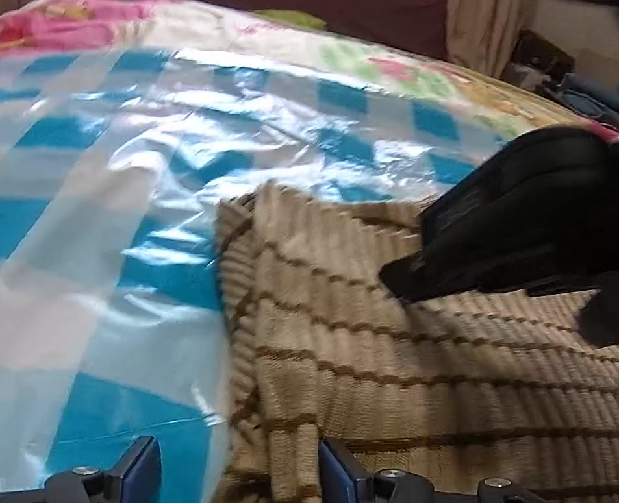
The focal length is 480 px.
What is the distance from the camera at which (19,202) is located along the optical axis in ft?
0.80

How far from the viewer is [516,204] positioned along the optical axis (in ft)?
0.42

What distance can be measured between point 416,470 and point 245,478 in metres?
0.06

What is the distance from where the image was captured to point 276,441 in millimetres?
152

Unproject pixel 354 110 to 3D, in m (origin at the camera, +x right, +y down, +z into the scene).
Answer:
(0.052, -0.158, 0.523)

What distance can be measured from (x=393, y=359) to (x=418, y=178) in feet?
0.90

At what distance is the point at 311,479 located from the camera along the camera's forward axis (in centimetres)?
13.7

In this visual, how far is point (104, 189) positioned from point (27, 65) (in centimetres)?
36.2

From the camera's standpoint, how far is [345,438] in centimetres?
16.0

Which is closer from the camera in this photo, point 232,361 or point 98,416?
point 98,416

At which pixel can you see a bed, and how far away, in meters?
[115,189], 0.271 meters

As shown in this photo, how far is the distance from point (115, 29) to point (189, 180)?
1.894 ft

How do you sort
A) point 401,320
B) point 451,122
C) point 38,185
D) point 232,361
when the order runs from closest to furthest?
point 232,361, point 401,320, point 38,185, point 451,122

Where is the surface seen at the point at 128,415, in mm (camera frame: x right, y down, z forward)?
(-66, 60, 162)

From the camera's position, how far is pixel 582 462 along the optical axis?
18.0 cm

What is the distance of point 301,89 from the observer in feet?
1.70

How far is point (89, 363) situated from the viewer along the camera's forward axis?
0.573 feet

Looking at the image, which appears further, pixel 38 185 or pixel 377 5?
pixel 377 5
